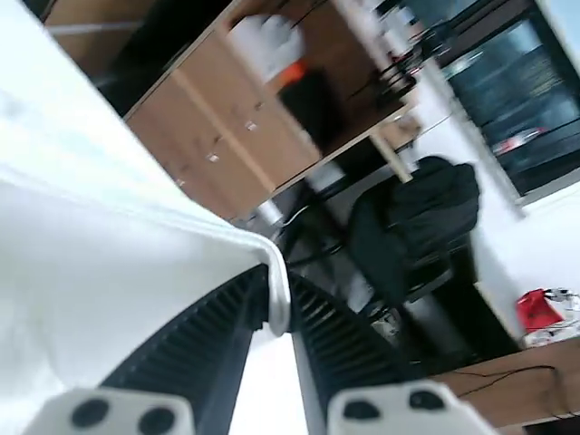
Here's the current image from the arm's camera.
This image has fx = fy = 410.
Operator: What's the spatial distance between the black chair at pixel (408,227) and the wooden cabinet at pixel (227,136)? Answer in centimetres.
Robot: about 108.2 centimetres
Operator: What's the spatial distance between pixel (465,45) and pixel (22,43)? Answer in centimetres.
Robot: about 238.3 centimetres
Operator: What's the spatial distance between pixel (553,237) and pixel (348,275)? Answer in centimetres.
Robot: about 120.8 centimetres
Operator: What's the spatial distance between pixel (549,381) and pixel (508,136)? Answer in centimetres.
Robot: about 143.8 centimetres
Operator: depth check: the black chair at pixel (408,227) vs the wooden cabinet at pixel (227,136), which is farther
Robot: the black chair
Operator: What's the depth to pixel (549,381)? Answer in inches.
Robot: about 60.8 inches
